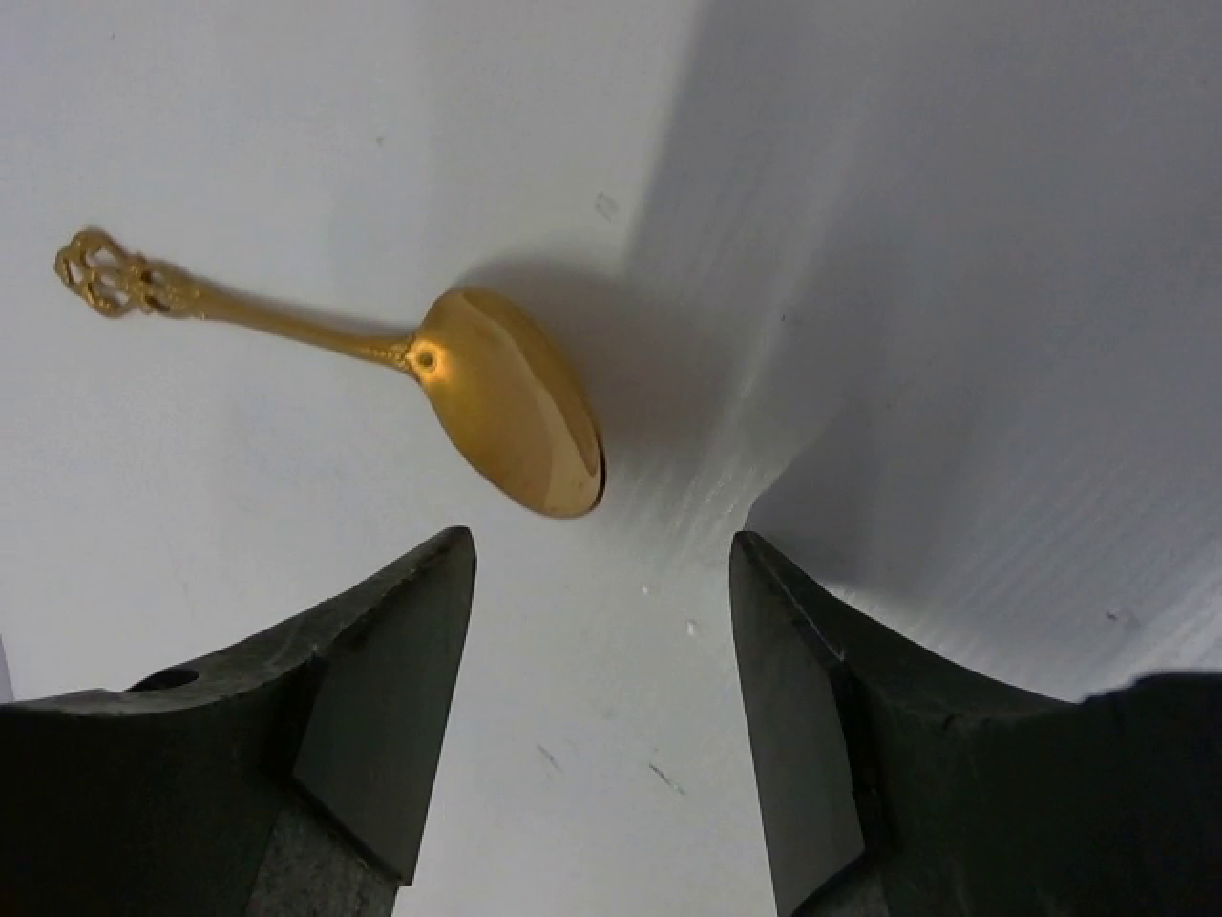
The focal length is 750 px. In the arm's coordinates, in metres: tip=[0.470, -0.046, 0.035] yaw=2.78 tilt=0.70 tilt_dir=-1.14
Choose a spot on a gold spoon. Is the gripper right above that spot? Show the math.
Gold spoon: at (506, 396)
Where the gripper would land: (640, 516)
Offset right in the image: about -0.020 m
Offset up in the image: about 0.030 m
Image right, in the arm's axes = (cos(yaw), sin(yaw)) = (cos(2.78), sin(2.78)) = (-0.935, 0.354)
Image up, in the arm's axes = (-sin(yaw), cos(yaw)) = (-0.354, -0.935)
Move = offset right * image right + offset up * image up = -0.020 * (-0.935, 0.354) + 0.030 * (-0.354, -0.935) = (0.008, -0.035) m
Goal = tip + move = (0.470, -0.046) + (0.008, -0.035) = (0.478, -0.081) m
Distance to move = sqrt(0.008^2 + (-0.035)^2) = 0.036 m
Lined up (within 0.02 m)? 0.036 >= 0.02, so no
